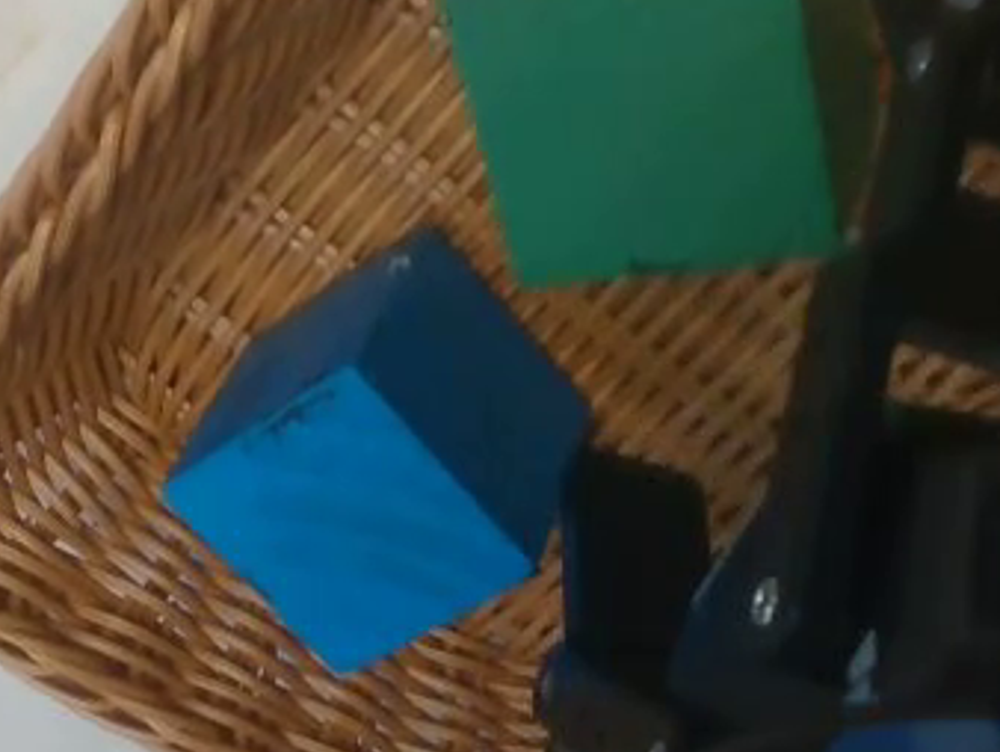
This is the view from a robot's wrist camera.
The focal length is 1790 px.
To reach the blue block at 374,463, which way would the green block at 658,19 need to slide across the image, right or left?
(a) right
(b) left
b
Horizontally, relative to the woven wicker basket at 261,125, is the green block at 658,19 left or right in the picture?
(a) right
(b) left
a
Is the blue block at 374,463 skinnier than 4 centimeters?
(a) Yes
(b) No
b
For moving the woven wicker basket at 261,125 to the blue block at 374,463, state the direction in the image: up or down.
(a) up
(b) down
b
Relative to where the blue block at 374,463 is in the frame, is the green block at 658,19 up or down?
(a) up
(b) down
a
